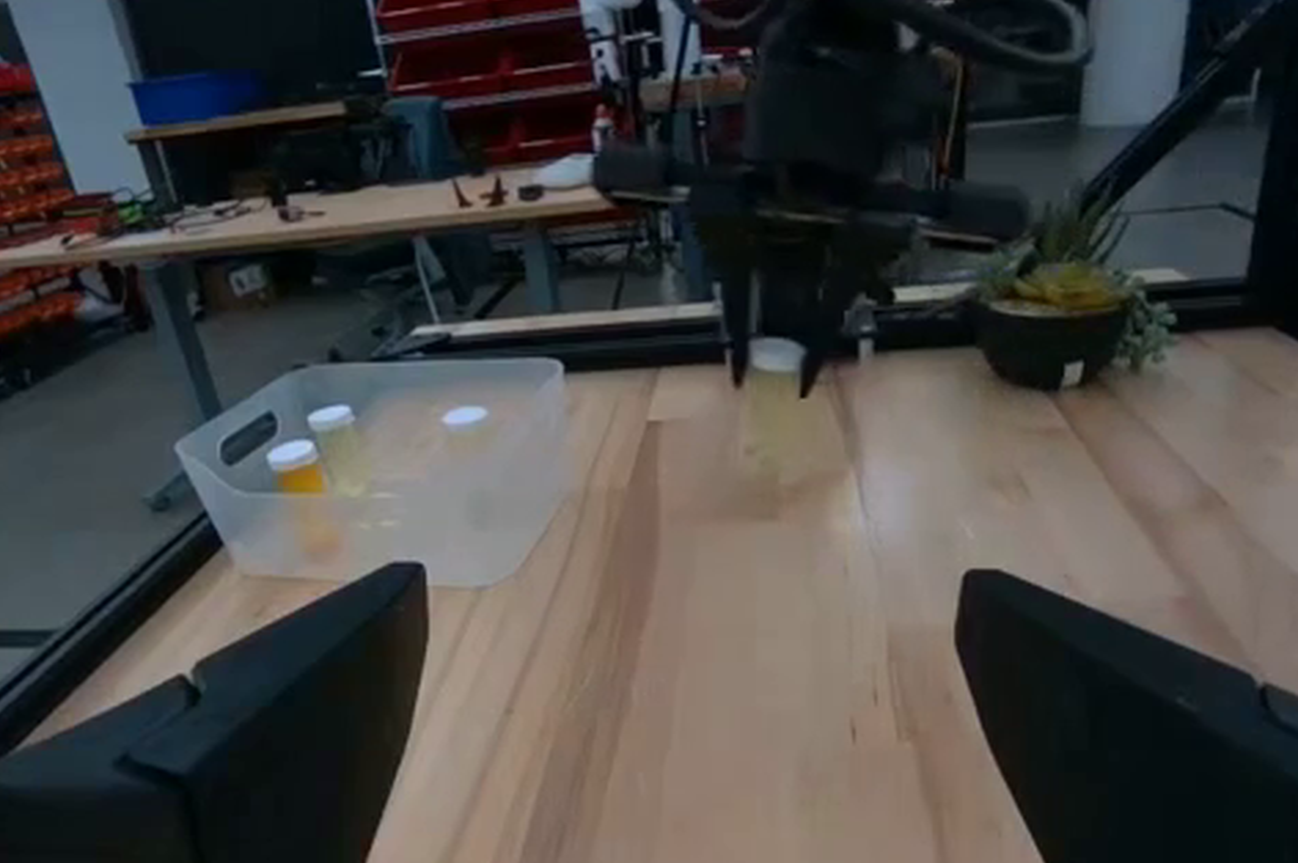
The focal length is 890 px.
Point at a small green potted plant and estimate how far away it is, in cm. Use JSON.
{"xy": [1068, 317], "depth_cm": 58.4}
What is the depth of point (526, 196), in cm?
220.0
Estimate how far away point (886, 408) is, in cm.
62.3
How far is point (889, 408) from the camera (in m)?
0.623
